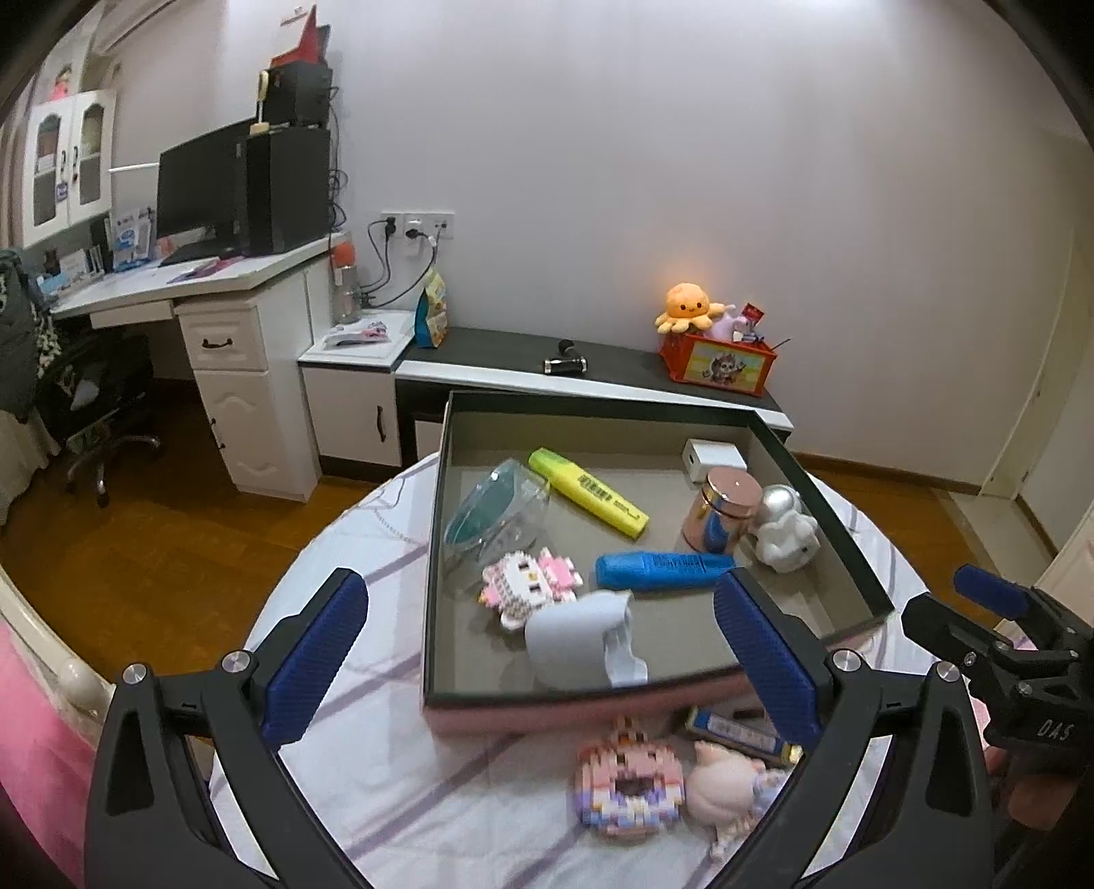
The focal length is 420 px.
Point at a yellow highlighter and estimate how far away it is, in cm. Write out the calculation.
Location: (588, 489)
Endpoints: (531, 454), (644, 531)
Span in pixels = √((644 - 531)² + (531 - 454)²) = 137 px
Physical span ≈ 10.3 cm
Depth = focal length · physical span / span in pixels = 420 · 10.3 / 137 = 31.6 cm
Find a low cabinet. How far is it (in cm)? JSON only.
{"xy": [602, 376], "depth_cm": 116.6}
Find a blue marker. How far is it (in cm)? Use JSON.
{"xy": [660, 568], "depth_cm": 24.8}
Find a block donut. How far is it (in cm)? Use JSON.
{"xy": [629, 776], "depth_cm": 14.5}
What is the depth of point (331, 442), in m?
1.203
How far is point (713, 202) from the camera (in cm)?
106.1
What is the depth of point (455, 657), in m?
0.204
